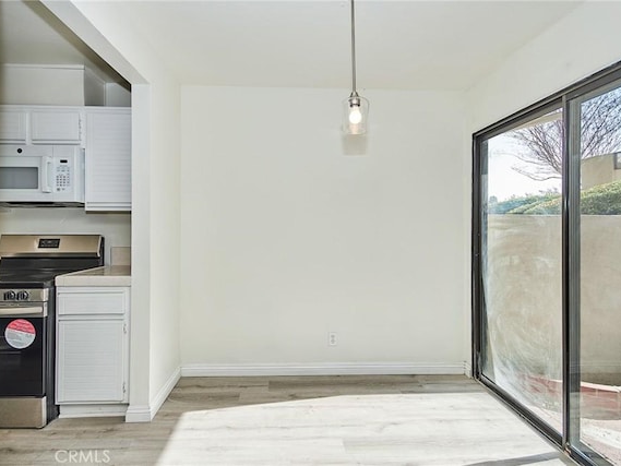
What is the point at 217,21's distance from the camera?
2636mm

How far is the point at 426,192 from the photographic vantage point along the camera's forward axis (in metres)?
3.93

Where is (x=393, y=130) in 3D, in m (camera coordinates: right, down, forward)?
(0.74, -0.92, 3.92)

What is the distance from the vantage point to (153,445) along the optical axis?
8.63 ft

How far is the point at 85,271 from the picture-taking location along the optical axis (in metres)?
3.29

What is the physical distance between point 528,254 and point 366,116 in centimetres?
154

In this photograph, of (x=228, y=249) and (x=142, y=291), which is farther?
(x=228, y=249)

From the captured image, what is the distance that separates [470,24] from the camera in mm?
2650

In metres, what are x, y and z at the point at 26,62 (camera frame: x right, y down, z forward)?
(-2.11, -1.27, 3.28)

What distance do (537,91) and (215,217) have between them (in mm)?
2626

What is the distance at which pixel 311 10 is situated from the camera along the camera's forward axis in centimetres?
248

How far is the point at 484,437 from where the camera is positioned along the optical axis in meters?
2.74

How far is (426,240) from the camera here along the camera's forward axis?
3935 millimetres

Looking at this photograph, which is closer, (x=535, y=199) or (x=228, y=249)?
(x=535, y=199)

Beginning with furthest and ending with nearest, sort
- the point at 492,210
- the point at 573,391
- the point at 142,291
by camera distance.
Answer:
the point at 492,210, the point at 142,291, the point at 573,391

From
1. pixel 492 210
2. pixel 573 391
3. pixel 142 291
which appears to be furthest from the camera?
pixel 492 210

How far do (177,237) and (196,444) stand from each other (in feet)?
5.62

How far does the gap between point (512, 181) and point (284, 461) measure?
244 centimetres

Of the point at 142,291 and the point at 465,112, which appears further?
the point at 465,112

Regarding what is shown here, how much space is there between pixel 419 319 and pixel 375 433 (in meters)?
1.38

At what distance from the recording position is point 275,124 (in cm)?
387

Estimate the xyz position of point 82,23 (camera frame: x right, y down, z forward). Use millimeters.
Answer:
(-1108, -1018, 2142)

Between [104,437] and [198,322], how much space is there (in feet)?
4.13
